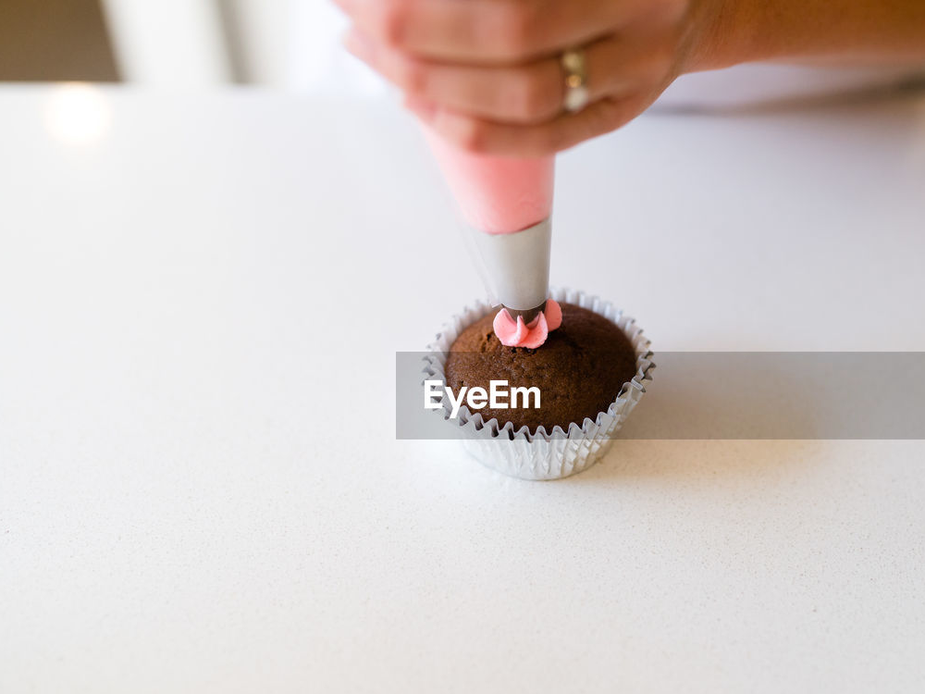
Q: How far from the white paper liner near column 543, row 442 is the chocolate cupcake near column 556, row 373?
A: About 2.2 centimetres apart.
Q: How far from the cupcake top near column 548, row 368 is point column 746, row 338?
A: About 9.4 centimetres apart.
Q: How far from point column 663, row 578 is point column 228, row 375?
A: About 16.8 centimetres apart.
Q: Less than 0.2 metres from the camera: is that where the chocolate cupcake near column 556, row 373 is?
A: no
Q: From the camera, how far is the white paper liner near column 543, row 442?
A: 31.8 centimetres from the camera.
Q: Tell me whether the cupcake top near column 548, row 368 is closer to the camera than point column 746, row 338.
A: yes
